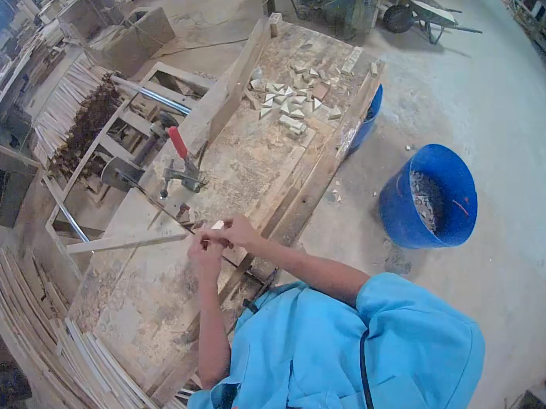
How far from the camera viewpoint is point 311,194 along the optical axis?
2.227 ft

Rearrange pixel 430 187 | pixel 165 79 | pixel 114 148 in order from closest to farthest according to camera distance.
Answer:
1. pixel 114 148
2. pixel 165 79
3. pixel 430 187

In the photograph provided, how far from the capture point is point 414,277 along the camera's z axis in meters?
1.49

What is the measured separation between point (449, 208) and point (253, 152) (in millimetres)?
1550

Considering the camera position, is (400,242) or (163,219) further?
(400,242)

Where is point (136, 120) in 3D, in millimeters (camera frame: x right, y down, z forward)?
(-725, -447, 1053)

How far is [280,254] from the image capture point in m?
0.51

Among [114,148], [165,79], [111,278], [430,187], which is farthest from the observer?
[430,187]

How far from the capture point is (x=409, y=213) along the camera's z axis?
55.58 inches

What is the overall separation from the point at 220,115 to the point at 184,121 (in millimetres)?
211

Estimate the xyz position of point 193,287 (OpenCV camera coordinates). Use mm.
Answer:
(-240, 257, 666)

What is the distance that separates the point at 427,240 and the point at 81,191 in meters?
2.83

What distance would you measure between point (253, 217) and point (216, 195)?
147mm

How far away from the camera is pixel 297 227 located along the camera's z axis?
0.66 m

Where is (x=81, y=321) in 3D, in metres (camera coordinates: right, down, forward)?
(-0.799, 0.521, 0.663)

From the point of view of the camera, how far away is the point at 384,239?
1.58 m

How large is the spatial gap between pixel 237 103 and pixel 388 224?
1.31 metres

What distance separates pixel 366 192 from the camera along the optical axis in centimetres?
166.7

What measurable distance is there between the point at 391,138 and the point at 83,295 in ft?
7.64

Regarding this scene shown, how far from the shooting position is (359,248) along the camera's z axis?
1579mm

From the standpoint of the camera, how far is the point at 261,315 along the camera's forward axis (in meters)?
0.47

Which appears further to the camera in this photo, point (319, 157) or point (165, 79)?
point (165, 79)
